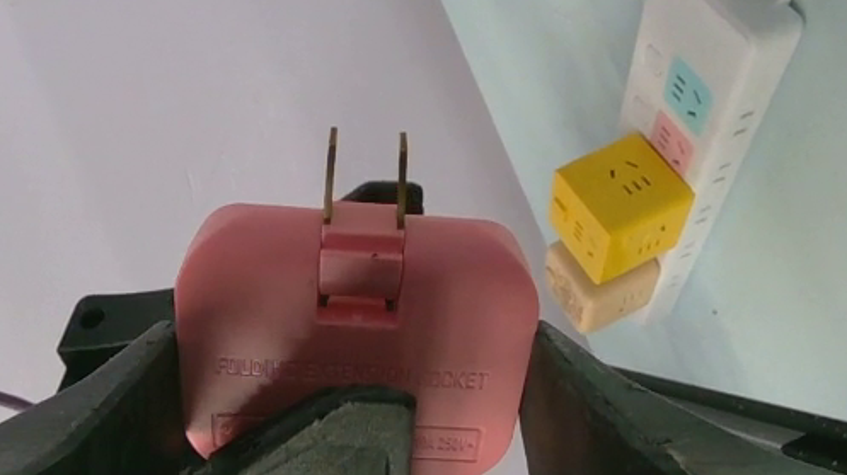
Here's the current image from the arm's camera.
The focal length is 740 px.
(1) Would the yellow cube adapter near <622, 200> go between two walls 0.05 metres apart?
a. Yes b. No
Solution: b.
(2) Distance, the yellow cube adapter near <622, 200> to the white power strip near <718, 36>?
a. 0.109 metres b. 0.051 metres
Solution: a.
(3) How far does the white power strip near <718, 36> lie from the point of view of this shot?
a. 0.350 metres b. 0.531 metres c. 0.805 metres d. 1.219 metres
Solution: a.
